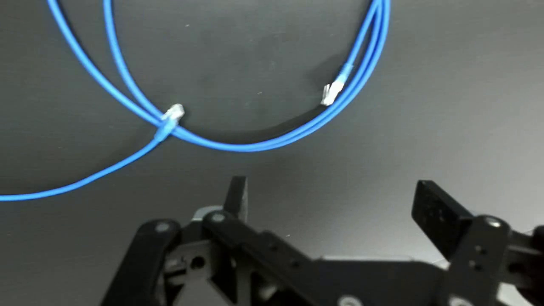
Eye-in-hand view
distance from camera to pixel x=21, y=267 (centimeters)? 39.1
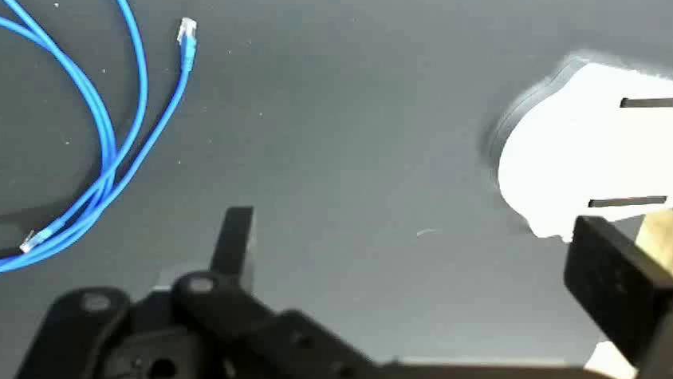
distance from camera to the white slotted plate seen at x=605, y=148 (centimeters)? 60.5
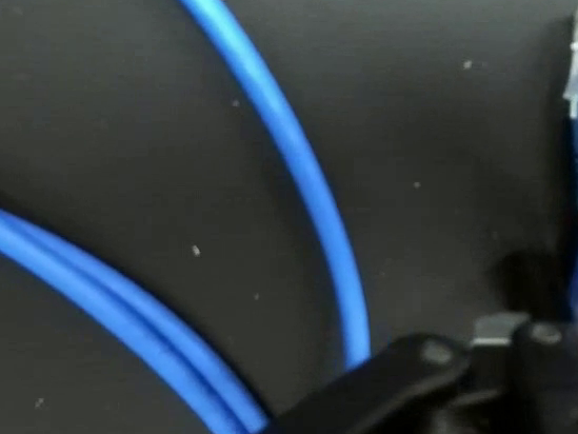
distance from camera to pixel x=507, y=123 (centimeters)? 15.4
